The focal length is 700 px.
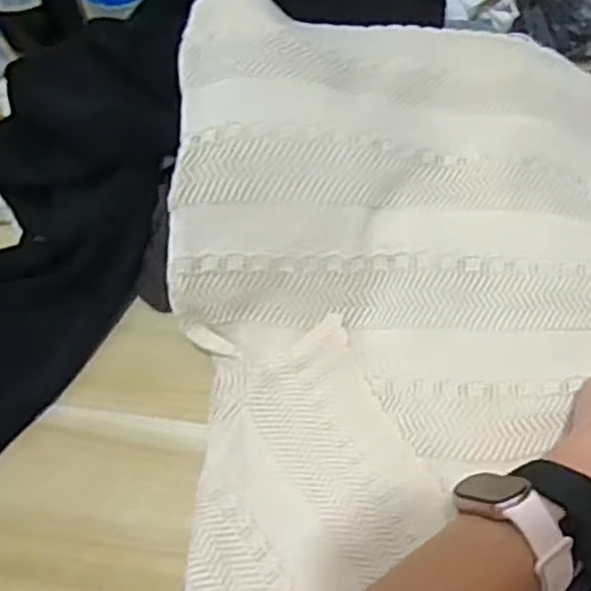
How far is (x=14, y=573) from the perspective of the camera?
16.56 inches

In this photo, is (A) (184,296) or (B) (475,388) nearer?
(B) (475,388)

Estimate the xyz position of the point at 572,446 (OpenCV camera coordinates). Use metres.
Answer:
(0.135, 0.074, 0.325)

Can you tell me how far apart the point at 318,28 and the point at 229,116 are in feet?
0.318

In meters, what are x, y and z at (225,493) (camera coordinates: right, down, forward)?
(-0.038, 0.114, 0.419)

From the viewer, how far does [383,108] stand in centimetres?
46.3

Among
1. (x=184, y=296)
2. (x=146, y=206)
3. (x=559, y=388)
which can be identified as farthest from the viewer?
(x=146, y=206)

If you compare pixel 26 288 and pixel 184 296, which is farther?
pixel 26 288

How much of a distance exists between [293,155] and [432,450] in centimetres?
19.8

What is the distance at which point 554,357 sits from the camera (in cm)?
42.0

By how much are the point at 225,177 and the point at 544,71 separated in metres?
0.256

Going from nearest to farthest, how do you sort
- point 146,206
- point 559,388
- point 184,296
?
point 559,388 → point 184,296 → point 146,206

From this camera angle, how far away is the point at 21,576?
41.9 cm

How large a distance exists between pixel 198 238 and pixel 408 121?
157 millimetres

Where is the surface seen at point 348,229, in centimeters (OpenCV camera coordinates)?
(3.5, -4.2, 44.6)

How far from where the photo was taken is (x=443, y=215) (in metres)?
0.444

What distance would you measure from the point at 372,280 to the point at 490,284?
76 mm

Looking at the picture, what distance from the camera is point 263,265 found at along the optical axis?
1.485 feet

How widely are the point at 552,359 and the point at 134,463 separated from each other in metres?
0.261

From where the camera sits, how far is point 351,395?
43.8 cm

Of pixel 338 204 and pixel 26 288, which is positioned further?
pixel 26 288

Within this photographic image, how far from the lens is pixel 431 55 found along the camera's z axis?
1.612ft

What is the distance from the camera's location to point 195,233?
0.449 metres
